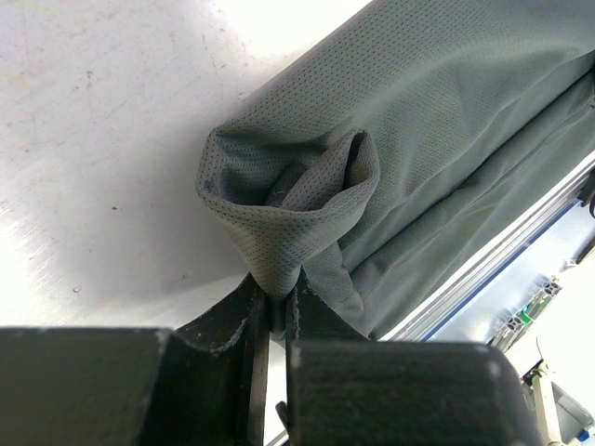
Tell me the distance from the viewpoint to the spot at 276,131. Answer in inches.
4.2in
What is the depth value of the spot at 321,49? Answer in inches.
3.9in
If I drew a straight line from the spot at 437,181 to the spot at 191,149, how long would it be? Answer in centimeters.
13.0cm
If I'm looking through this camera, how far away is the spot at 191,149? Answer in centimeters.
10.0cm
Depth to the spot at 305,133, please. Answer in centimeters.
11.1cm
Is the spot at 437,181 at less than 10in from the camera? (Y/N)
Y
